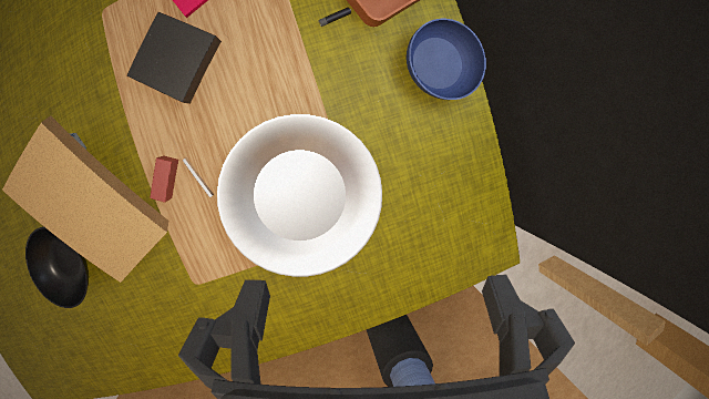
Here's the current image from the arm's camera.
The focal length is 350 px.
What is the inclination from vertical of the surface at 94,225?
68°
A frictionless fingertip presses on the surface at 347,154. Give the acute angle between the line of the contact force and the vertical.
22°
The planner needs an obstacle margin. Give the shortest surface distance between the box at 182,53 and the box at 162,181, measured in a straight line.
7.6 cm
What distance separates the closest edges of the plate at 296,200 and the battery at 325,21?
12.0 cm
